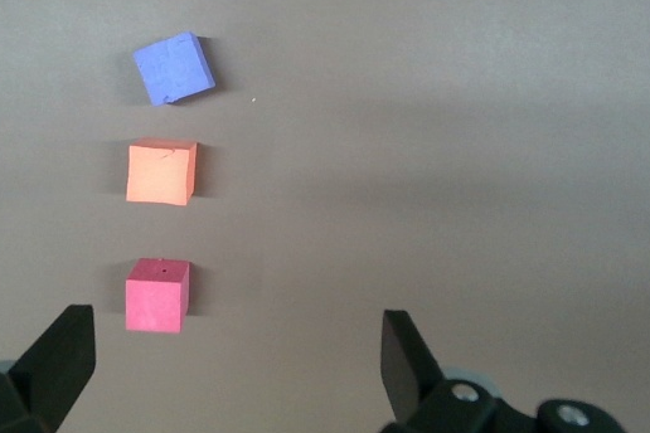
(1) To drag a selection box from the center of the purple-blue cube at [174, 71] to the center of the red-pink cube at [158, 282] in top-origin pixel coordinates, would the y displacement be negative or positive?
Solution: Positive
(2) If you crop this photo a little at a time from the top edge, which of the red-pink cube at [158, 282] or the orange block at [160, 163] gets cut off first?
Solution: The orange block
